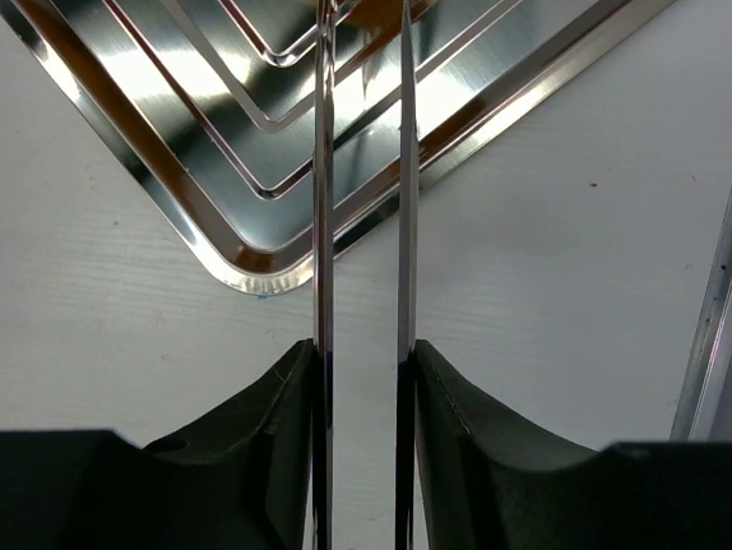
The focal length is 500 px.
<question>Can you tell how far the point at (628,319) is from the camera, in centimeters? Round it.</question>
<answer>24 cm</answer>
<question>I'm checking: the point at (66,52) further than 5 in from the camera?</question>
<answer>yes</answer>
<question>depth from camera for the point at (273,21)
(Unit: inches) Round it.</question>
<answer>9 in</answer>
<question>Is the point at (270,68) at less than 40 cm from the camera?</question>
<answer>yes</answer>
